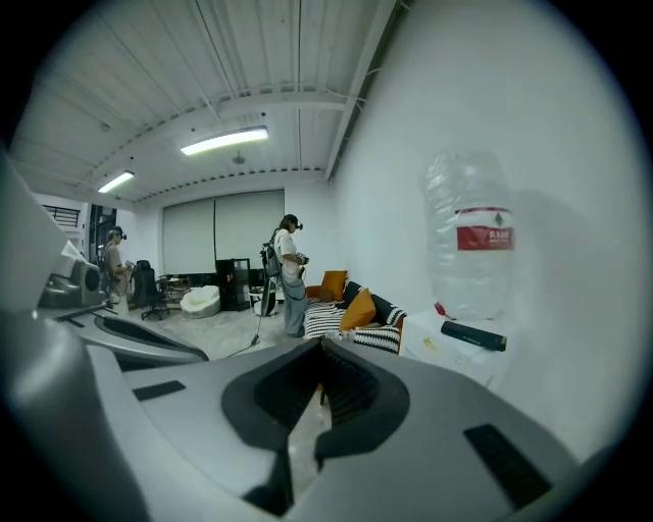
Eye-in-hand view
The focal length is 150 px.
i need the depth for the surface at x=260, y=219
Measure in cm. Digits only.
319.3
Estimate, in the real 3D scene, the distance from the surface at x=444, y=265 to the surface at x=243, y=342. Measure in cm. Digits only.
217.9
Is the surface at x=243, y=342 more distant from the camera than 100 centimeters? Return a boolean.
True
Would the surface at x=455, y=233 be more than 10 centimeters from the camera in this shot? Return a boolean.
True
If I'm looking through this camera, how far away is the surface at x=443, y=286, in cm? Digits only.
35.9
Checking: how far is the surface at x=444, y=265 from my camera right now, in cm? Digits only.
35.0
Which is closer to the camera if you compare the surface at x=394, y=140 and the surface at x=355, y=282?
surface at x=394, y=140
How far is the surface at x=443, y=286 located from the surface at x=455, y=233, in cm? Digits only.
14.7
